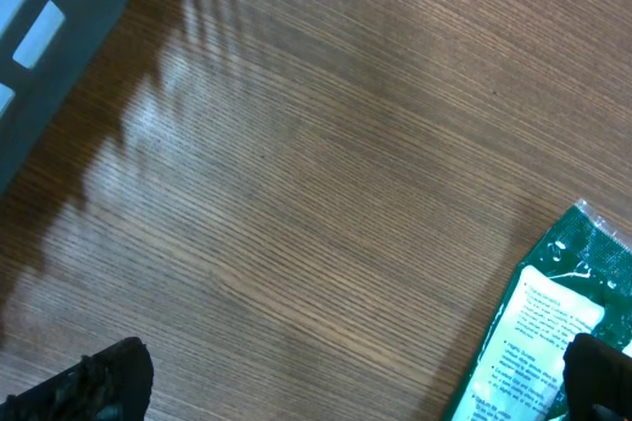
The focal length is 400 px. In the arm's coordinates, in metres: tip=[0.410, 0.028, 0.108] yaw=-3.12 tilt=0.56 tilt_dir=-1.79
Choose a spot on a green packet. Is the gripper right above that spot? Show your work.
Green packet: at (589, 286)
Spot straight below the gripper: (324, 299)
Gap right in the picture ~ 0.150 m
Gap up in the picture ~ 0.008 m
Picture right, in the arm's axes = (cos(yaw), sin(yaw)) = (cos(-3.12), sin(-3.12)) = (-1.000, -0.022)
Picture up, in the arm's axes = (-sin(yaw), cos(yaw)) = (0.022, -1.000)
Move = gap right * picture right + gap up * picture up = 0.150 * (-1.000, -0.022) + 0.008 * (0.022, -1.000) = (-0.150, -0.011) m
Target = tip + move = (0.410, 0.028) + (-0.150, -0.011) = (0.260, 0.017) m
Length of the move = sqrt((-0.150)**2 + (-0.011)**2) = 0.150 m
Lined up (within 0.02 m)? 0.150 >= 0.02, so no
